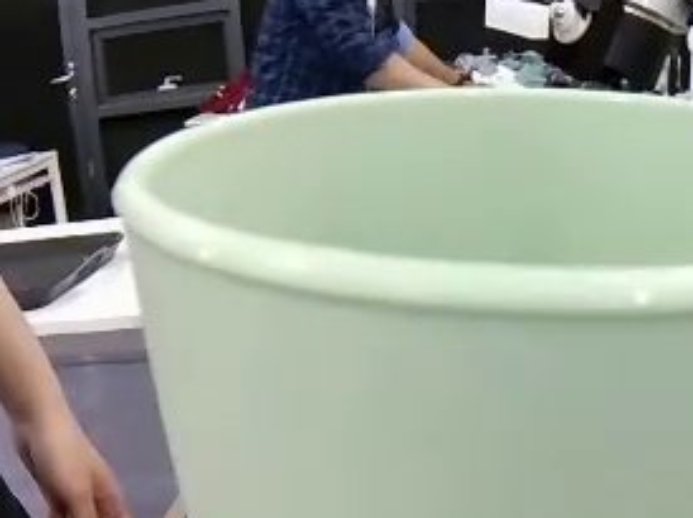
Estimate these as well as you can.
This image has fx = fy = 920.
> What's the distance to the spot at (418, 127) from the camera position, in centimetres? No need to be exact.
I'd estimate 12 cm.
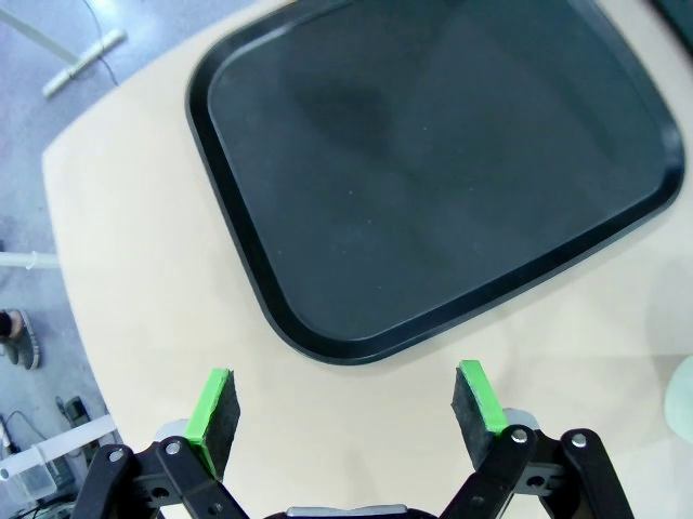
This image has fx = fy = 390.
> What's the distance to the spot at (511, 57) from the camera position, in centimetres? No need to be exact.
I'd estimate 24 cm.
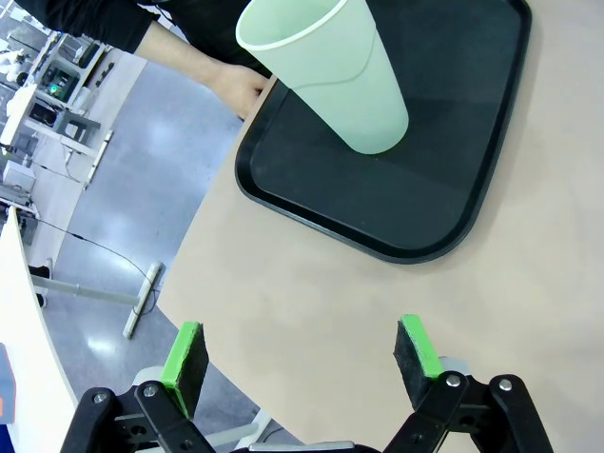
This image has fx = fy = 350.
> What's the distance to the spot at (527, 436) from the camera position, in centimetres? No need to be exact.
I'd estimate 6 cm.
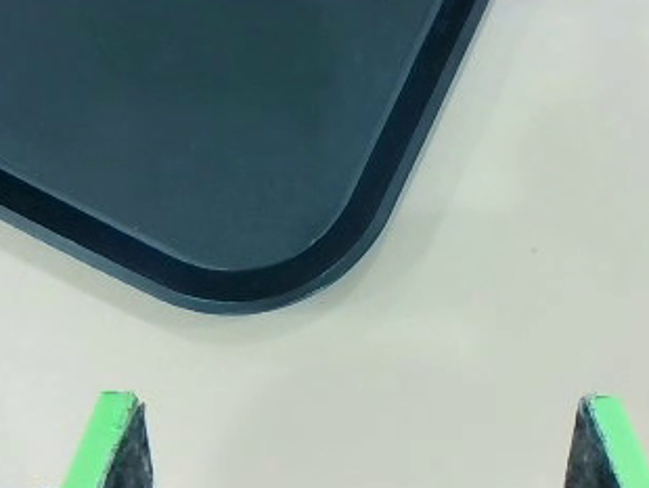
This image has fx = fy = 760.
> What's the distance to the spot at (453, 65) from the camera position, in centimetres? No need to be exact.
I'd estimate 26 cm.
